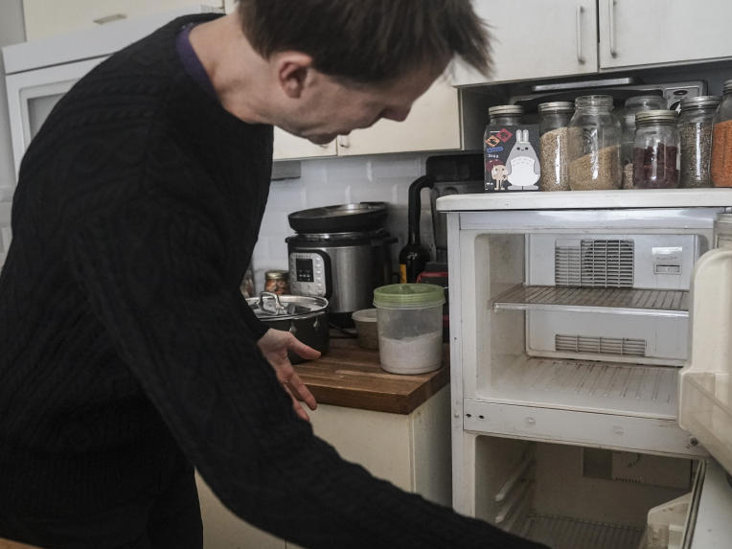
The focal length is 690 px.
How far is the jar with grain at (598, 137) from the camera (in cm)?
150.6
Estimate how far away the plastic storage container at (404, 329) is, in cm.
169.1
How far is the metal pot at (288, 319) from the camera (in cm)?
182.2
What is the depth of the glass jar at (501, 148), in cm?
157.1
